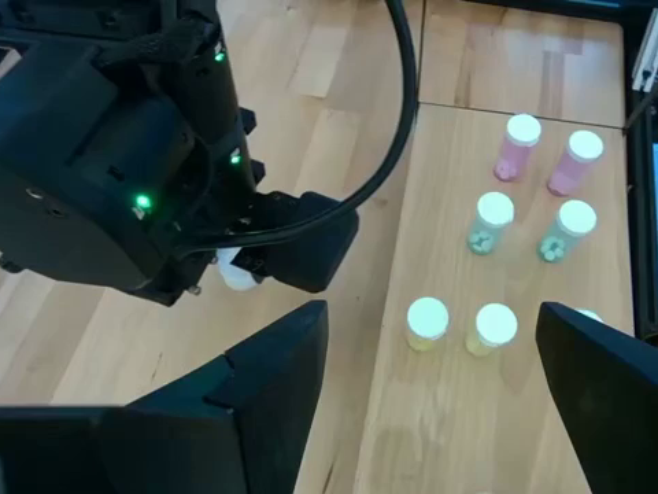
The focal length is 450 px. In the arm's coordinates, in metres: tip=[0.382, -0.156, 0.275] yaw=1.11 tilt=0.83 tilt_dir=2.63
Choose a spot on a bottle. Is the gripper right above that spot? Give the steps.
Bottle: at (522, 125)
Going straight down, the gripper lands at: (389, 430)
Error right in the picture ≈ 0.101 m
Error up in the picture ≈ 0.215 m
Picture right, in the arm's axes = (cos(yaw), sin(yaw)) = (cos(1.11), sin(1.11)) = (0.445, 0.896)
Picture up, in the arm's axes = (-sin(yaw), cos(yaw)) = (-0.896, 0.445)
Move = error right * picture right + error up * picture up = 0.101 * (0.445, 0.896) + 0.215 * (-0.896, 0.445) = (-0.148, 0.186) m
New position = tip + move = (0.382, -0.156) + (-0.148, 0.186) = (0.234, 0.030) m
Length of the move = sqrt((-0.148)^2 + 0.186^2) = 0.238 m
Lined up (within 0.02 m)? 0.238 >= 0.02, so no
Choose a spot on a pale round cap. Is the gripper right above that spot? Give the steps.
Pale round cap: at (495, 210)
Going straight down, the gripper lands at: (389, 430)
Error right in the picture ≈ 0.073 m
Error up in the picture ≈ 0.140 m
Picture right, in the arm's axes = (cos(yaw), sin(yaw)) = (cos(1.11), sin(1.11)) = (0.445, 0.896)
Picture up, in the arm's axes = (-sin(yaw), cos(yaw)) = (-0.896, 0.445)
Move = error right * picture right + error up * picture up = 0.073 * (0.445, 0.896) + 0.140 * (-0.896, 0.445) = (-0.093, 0.128) m
New position = tip + move = (0.382, -0.156) + (-0.093, 0.128) = (0.289, -0.028) m
Length of the move = sqrt((-0.093)^2 + 0.128^2) = 0.158 m
Lined up (within 0.02 m)? 0.158 >= 0.02, so no
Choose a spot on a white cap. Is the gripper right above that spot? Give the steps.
White cap: at (495, 317)
Going straight down, the gripper lands at: (389, 430)
Error right in the picture ≈ 0.065 m
Error up in the picture ≈ 0.062 m
Picture right, in the arm's axes = (cos(yaw), sin(yaw)) = (cos(1.11), sin(1.11)) = (0.445, 0.896)
Picture up, in the arm's axes = (-sin(yaw), cos(yaw)) = (-0.896, 0.445)
Move = error right * picture right + error up * picture up = 0.065 * (0.445, 0.896) + 0.062 * (-0.896, 0.445) = (-0.027, 0.086) m
New position = tip + move = (0.382, -0.156) + (-0.027, 0.086) = (0.355, -0.070) m
Length of the move = sqrt((-0.027)^2 + 0.086^2) = 0.090 m
Lined up (within 0.02 m)? 0.090 >= 0.02, so no
